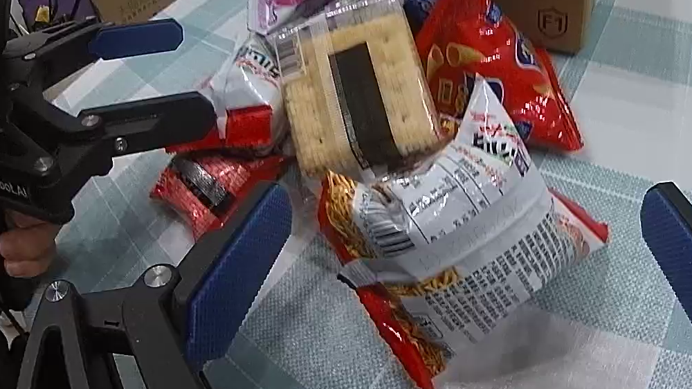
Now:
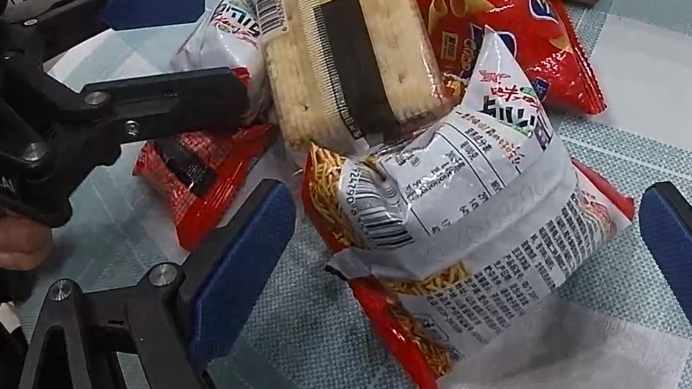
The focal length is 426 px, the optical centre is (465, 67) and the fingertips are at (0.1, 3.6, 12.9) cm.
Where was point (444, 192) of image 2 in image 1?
[441, 208]
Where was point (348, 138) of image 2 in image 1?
[357, 168]
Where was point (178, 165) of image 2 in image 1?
[200, 189]
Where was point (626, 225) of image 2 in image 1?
[599, 246]
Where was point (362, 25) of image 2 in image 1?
[371, 73]
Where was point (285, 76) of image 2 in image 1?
[302, 114]
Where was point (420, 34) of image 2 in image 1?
[420, 82]
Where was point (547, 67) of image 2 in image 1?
[530, 110]
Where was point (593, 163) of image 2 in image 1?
[571, 193]
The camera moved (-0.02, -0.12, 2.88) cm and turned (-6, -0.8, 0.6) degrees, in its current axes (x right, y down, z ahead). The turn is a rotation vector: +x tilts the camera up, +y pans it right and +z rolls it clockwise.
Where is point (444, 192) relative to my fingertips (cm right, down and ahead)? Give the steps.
Same point in image 1: (441, 208)
Lens distortion: too large to triangulate
Depth by eye ~ 10.9 cm
Right of the camera = (x - centre x) * depth / focal length = (444 - 465) * 10.9 / 426 = -0.5 cm
Down from the camera = (y - centre y) * depth / focal length = (192 - 67) * 10.9 / 426 = 3.2 cm
Offset = (right, down, depth) - fingertips = (-0.5, 3.2, 10.9) - (0.1, 3.6, 12.9) = (-0.6, -0.4, -2.0) cm
Between the fingers? yes
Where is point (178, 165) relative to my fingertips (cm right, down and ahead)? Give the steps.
Same point in image 1: (200, 189)
Lens distortion: too large to triangulate
Depth by eye ~ 17.0 cm
Right of the camera ~ -14.1 cm
Down from the camera ~ 4.8 cm
Offset = (right, down, depth) - fingertips = (-14.1, 4.8, 17.0) - (0.1, 3.6, 12.9) = (-14.2, 1.2, 4.1) cm
Between the fingers? no
